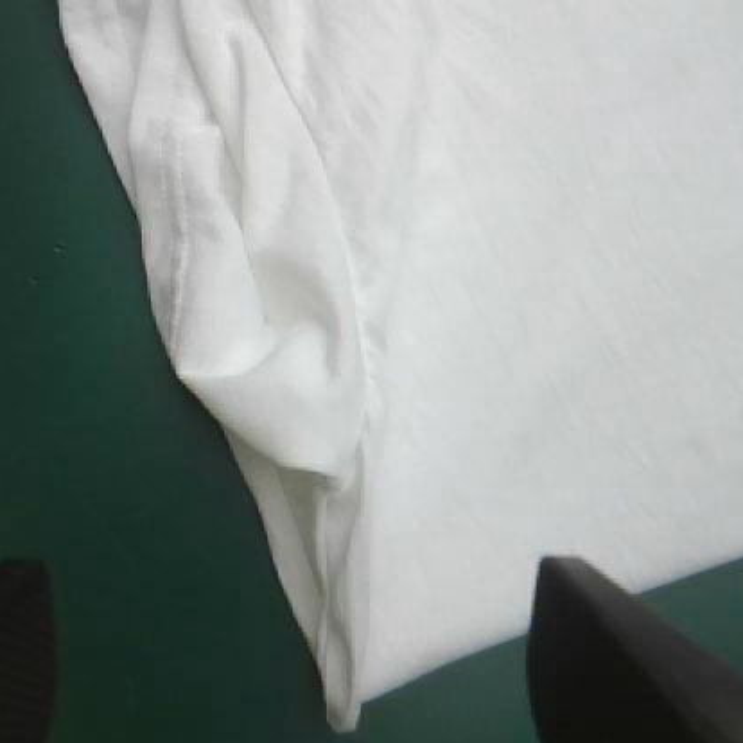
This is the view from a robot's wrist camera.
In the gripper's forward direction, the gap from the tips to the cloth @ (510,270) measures 7.8 inches.
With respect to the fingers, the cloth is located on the right.
